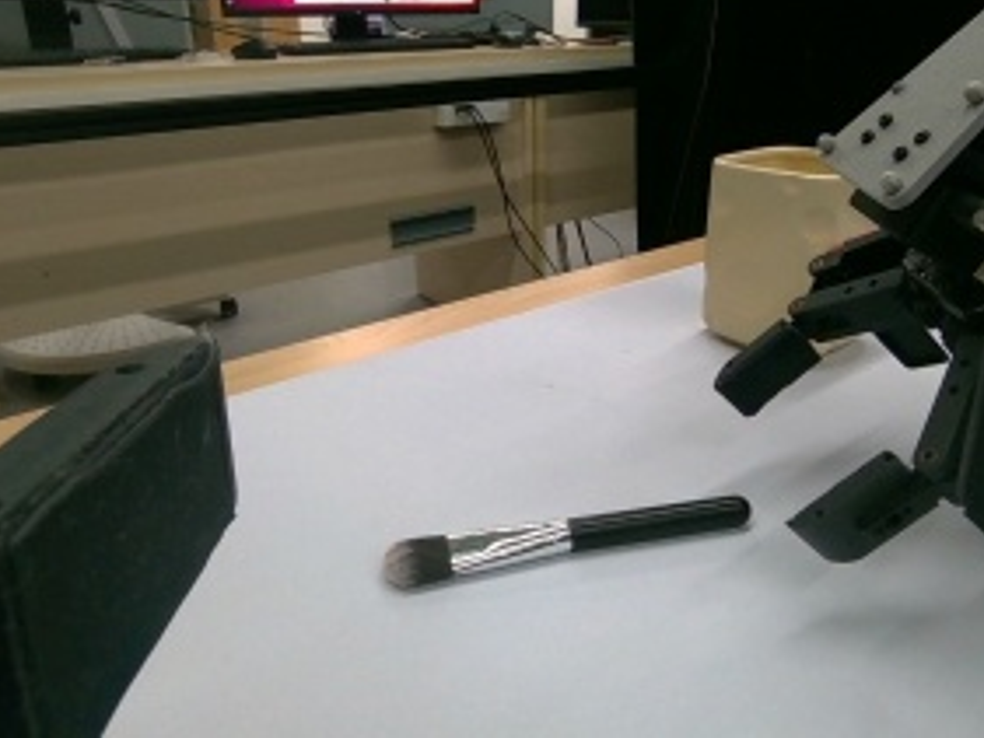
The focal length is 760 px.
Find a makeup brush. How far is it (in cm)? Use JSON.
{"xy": [435, 557], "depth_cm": 27.5}
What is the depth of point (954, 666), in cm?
23.2
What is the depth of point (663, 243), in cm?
162.3
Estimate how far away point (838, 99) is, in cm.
136.8
